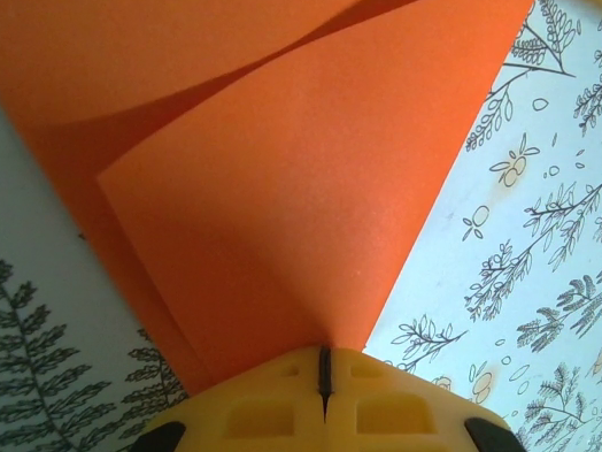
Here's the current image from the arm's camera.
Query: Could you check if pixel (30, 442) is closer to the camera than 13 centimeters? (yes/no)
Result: Yes
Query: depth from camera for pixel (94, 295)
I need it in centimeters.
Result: 6.5 centimeters
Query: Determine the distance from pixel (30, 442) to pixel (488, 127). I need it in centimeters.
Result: 10.2 centimeters
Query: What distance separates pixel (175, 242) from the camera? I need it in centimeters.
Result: 6.6 centimeters
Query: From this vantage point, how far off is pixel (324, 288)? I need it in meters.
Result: 0.086 meters
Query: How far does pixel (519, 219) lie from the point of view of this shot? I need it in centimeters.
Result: 12.0 centimeters
